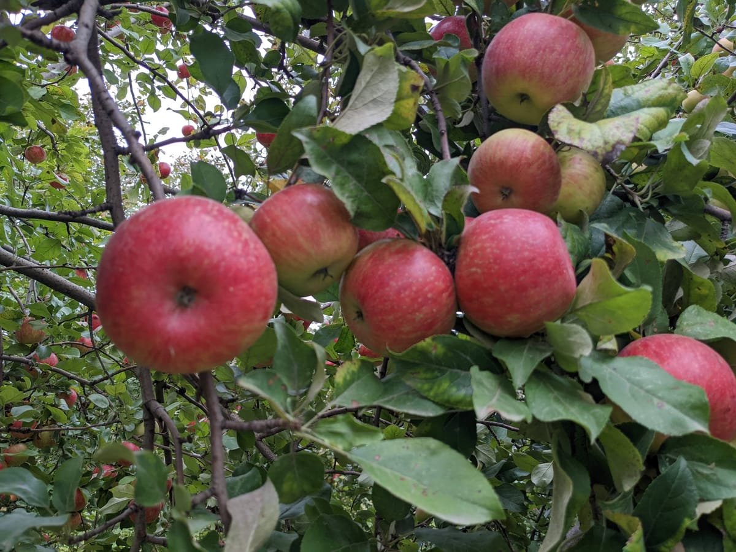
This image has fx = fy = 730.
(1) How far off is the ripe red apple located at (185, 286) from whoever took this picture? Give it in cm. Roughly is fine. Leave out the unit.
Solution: 32
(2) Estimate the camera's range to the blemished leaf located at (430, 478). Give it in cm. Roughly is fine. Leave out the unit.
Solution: 32
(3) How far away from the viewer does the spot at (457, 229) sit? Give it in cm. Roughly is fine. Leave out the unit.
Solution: 40
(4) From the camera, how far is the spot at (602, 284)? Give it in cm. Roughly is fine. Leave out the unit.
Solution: 36
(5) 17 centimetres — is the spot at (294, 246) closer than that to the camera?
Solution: no
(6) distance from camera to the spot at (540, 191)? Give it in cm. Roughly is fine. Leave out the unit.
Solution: 43
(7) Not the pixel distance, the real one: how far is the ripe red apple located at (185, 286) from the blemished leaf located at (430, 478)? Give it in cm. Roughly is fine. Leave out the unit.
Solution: 14
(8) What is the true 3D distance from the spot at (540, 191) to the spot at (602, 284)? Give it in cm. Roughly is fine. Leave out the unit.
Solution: 9
